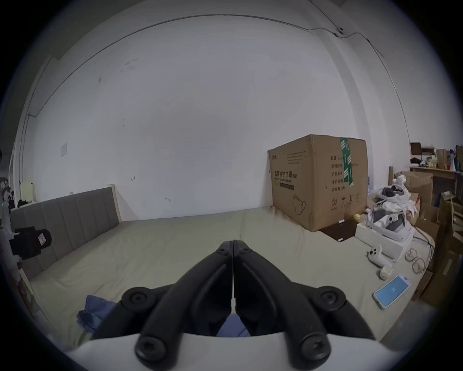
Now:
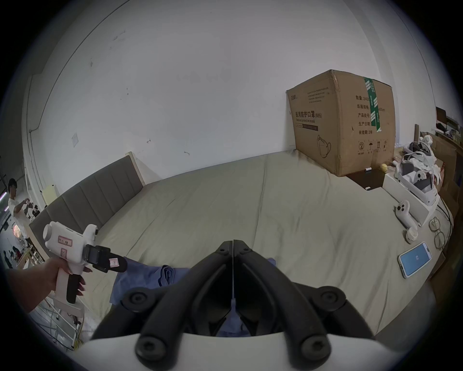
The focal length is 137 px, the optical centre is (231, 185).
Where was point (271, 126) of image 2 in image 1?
[250, 183]
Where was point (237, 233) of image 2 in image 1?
hidden
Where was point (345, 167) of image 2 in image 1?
[318, 223]
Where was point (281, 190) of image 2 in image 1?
[257, 246]
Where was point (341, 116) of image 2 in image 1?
[316, 177]
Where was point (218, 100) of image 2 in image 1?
[205, 153]
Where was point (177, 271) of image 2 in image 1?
hidden
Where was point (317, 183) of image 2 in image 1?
[291, 239]
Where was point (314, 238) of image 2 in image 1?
hidden
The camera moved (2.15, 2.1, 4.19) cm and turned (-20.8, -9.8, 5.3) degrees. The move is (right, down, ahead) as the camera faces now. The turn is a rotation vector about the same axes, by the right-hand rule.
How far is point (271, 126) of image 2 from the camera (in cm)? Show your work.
Same point in image 1: (250, 183)
Lens distortion: too large to triangulate
Depth by eye ~ 100.9 cm
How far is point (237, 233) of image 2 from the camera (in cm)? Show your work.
Same point in image 1: hidden, so can't triangulate
Depth by eye ~ 40.8 cm
